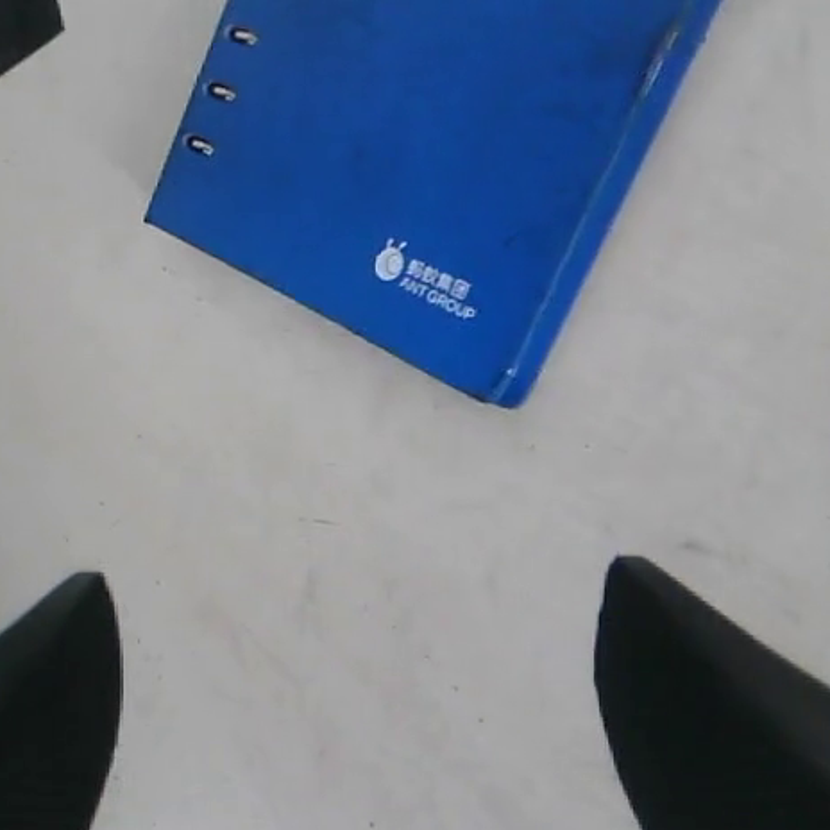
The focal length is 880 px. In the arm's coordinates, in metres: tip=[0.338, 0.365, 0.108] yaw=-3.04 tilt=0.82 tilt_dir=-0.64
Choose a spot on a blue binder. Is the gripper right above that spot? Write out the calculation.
Blue binder: pixel (417, 165)
Where the gripper would land: (634, 594)
Offset right in the image ≈ -0.048 m
Offset up in the image ≈ 0.111 m
Image right, in the arm's axes = (cos(yaw), sin(yaw)) = (cos(-3.04), sin(-3.04)) = (-0.995, -0.101)
Image up, in the arm's axes = (-sin(yaw), cos(yaw)) = (0.101, -0.995)
Move = offset right × image right + offset up × image up = -0.048 × (-0.995, -0.101) + 0.111 × (0.101, -0.995) = (0.059, -0.106) m
Goal = tip + move = (0.338, 0.365) + (0.059, -0.106) = (0.397, 0.259) m
Distance to move = √(0.059² + (-0.106)²) = 0.121 m
Lined up (within 0.02 m)? 0.121 ≥ 0.02, so no
